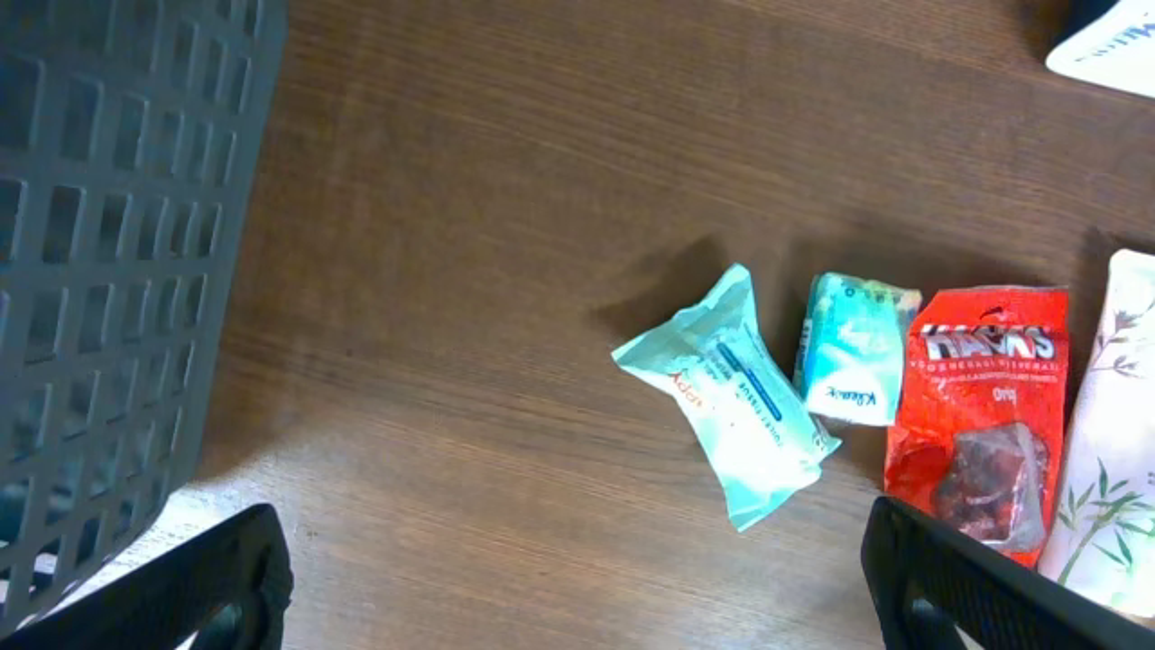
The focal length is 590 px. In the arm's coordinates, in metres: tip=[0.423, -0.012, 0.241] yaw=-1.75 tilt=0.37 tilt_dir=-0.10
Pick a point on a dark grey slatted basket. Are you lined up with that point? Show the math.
Dark grey slatted basket: pixel (138, 78)
Spot straight below the gripper: (591, 348)
Error right in the picture ≈ -0.170 m
Error up in the picture ≈ 0.115 m
Picture right, in the arm's axes = (cos(yaw), sin(yaw)) = (cos(-1.75), sin(-1.75)) = (-0.178, -0.984)
Picture up, in the arm's axes = (-sin(yaw), cos(yaw)) = (0.984, -0.178)
Move = error right * picture right + error up * picture up = -0.170 * (-0.178, -0.984) + 0.115 * (0.984, -0.178) = (0.143, 0.147) m
Goal = tip + move = (0.423, -0.012) + (0.143, 0.147) = (0.566, 0.135) m
Length of the move = sqrt(0.143^2 + 0.147^2) = 0.205 m
Lined up (within 0.02 m)? 0.205 >= 0.02, so no
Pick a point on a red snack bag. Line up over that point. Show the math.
Red snack bag: pixel (977, 432)
Spot straight below the gripper: (591, 348)
Error right in the picture ≈ 0.204 m
Error up in the picture ≈ -0.036 m
Picture right, in the arm's axes = (cos(yaw), sin(yaw)) = (cos(-1.75), sin(-1.75)) = (-0.178, -0.984)
Picture up, in the arm's axes = (-sin(yaw), cos(yaw)) = (0.984, -0.178)
Move = error right * picture right + error up * picture up = 0.204 * (-0.178, -0.984) + (-0.036) * (0.984, -0.178) = (-0.072, -0.194) m
Goal = tip + move = (0.423, -0.012) + (-0.072, -0.194) = (0.351, -0.206) m
Length of the move = sqrt((-0.072)^2 + (-0.194)^2) = 0.207 m
Lined up before the move (within 0.02 m)? 0.207 >= 0.02, so no
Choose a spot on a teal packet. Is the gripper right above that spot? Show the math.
Teal packet: pixel (699, 358)
Spot straight below the gripper: (591, 348)
Error right in the picture ≈ 0.057 m
Error up in the picture ≈ 0.001 m
Picture right, in the arm's axes = (cos(yaw), sin(yaw)) = (cos(-1.75), sin(-1.75)) = (-0.178, -0.984)
Picture up, in the arm's axes = (-sin(yaw), cos(yaw)) = (0.984, -0.178)
Move = error right * picture right + error up * picture up = 0.057 * (-0.178, -0.984) + 0.001 * (0.984, -0.178) = (-0.009, -0.056) m
Goal = tip + move = (0.423, -0.012) + (-0.009, -0.056) = (0.414, -0.068) m
Length of the move = sqrt((-0.009)^2 + (-0.056)^2) = 0.057 m
Lined up (within 0.02 m)? 0.057 >= 0.02, so no
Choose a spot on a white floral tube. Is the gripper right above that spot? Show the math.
White floral tube: pixel (1096, 558)
Spot straight below the gripper: (591, 348)
Error right in the picture ≈ 0.268 m
Error up in the picture ≈ -0.102 m
Picture right, in the arm's axes = (cos(yaw), sin(yaw)) = (cos(-1.75), sin(-1.75)) = (-0.178, -0.984)
Picture up, in the arm's axes = (-sin(yaw), cos(yaw)) = (0.984, -0.178)
Move = error right * picture right + error up * picture up = 0.268 * (-0.178, -0.984) + (-0.102) * (0.984, -0.178) = (-0.148, -0.246) m
Goal = tip + move = (0.423, -0.012) + (-0.148, -0.246) = (0.275, -0.258) m
Length of the move = sqrt((-0.148)^2 + (-0.246)^2) = 0.287 m
Lined up (within 0.02 m)? 0.287 >= 0.02, so no
